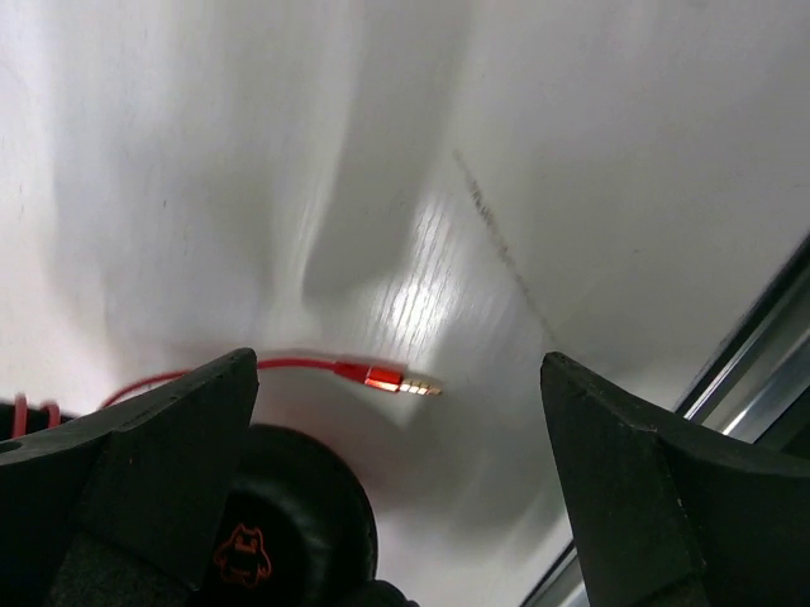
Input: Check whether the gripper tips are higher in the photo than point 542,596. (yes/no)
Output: Yes.
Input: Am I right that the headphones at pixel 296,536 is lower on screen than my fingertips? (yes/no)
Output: Yes.
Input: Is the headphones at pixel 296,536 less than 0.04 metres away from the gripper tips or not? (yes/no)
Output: No.
